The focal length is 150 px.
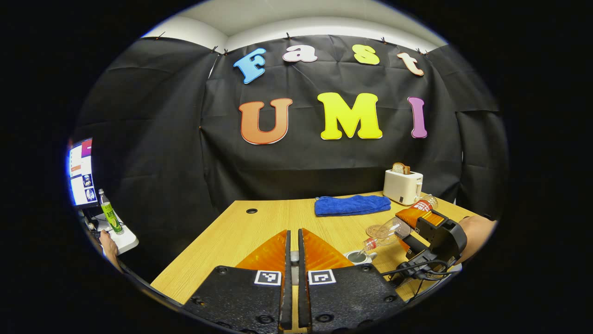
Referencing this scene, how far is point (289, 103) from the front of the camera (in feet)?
2.44

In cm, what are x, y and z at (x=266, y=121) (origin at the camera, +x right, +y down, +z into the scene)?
(-15.4, -29.6, 75.9)

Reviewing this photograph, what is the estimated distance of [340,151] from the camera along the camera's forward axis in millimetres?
728

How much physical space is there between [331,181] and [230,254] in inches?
23.72

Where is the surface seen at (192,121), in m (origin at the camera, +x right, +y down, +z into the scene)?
(-0.606, -0.326, 0.682)

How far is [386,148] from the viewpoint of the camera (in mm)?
690

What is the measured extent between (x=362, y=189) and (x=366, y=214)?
0.25 m

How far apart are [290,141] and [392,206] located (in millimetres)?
626

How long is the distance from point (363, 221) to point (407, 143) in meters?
0.59

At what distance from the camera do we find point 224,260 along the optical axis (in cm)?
28.3

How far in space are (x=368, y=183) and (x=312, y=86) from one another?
700 millimetres

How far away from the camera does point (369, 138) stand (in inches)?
27.65

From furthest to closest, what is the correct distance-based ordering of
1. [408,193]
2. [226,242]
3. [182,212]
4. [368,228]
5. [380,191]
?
1. [380,191]
2. [182,212]
3. [408,193]
4. [368,228]
5. [226,242]

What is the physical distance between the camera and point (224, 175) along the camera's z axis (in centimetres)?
80.5

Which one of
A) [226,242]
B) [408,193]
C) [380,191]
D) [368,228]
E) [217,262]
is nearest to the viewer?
[217,262]

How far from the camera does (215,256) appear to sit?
0.29 meters

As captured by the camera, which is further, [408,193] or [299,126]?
[299,126]

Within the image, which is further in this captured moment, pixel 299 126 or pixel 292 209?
pixel 299 126

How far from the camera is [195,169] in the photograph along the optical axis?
0.71 metres

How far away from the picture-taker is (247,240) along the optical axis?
392 millimetres

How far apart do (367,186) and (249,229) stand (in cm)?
64.5

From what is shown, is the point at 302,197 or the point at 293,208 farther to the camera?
the point at 302,197

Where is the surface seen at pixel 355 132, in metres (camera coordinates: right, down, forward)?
(0.322, -0.220, 0.712)
